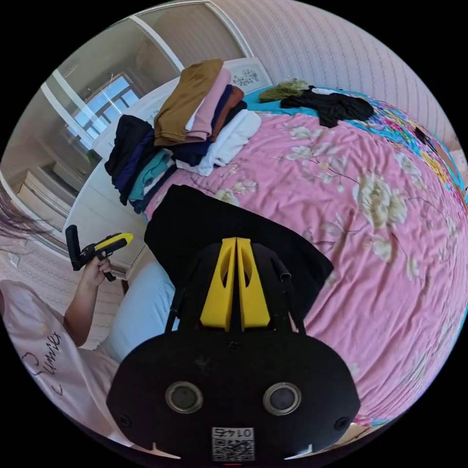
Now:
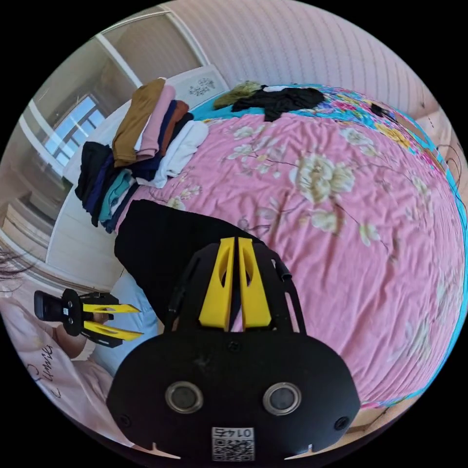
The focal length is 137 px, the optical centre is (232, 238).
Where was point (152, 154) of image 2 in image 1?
[203, 138]
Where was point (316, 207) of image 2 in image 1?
[376, 232]
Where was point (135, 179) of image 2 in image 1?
[175, 162]
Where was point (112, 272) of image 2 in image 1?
[131, 250]
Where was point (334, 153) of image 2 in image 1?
[391, 178]
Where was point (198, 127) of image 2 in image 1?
[251, 118]
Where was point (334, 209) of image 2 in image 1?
[390, 238]
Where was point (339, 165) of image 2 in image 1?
[394, 192]
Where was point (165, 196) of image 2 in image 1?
[212, 186]
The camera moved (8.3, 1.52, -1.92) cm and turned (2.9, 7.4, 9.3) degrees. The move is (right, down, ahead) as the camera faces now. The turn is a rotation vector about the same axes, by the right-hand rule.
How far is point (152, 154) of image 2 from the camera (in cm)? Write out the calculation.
Match in image 1: (203, 138)
Lens distortion: too large to triangulate
Estimated depth ≈ 32.8 cm
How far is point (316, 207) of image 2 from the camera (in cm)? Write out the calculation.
Match in image 1: (376, 232)
Lens distortion: too large to triangulate
Estimated depth ≈ 21.7 cm
